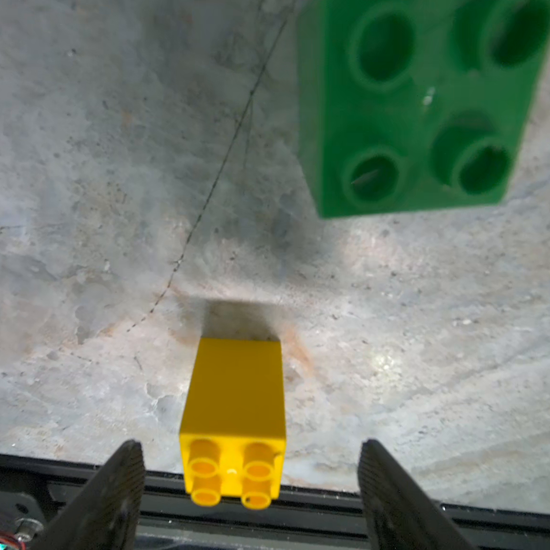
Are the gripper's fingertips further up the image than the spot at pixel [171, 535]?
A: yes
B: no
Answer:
A
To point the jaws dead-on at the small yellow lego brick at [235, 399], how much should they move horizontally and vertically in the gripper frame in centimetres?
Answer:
Left by 0.5cm / up by 0.8cm
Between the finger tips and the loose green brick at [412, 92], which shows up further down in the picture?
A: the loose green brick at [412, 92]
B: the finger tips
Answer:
B
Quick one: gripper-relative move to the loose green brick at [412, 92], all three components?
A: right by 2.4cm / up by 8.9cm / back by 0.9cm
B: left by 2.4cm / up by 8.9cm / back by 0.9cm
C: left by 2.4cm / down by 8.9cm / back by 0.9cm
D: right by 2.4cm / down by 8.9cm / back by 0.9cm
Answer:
A
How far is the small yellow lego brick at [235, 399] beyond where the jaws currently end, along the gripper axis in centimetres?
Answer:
1.1cm
